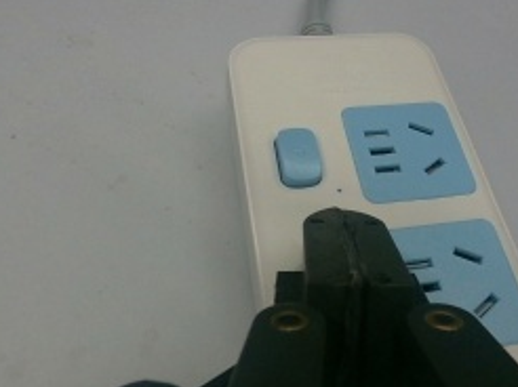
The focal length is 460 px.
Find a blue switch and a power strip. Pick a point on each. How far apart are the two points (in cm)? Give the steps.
Blue switch: pixel (300, 163), depth ≈ 12.5 cm
Power strip: pixel (354, 144), depth ≈ 13.2 cm
Offset across the image ≈ 1.7 cm
Depth offset = 13.2 − 12.5 = 0.7 cm
Straight-line distance = √(offset across the image² + depth offset²) = √(1.7² + 0.7²) = 1.8 cm
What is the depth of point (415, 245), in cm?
11.9
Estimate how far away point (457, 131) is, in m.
0.141
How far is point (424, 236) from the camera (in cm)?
12.1
